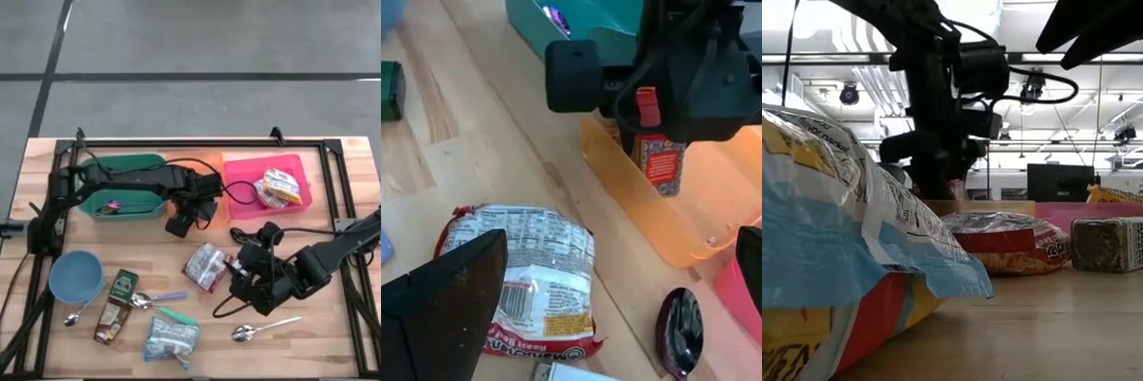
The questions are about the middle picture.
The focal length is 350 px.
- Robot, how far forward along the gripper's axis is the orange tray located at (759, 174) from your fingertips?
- 301 mm
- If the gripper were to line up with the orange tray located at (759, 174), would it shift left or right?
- Right
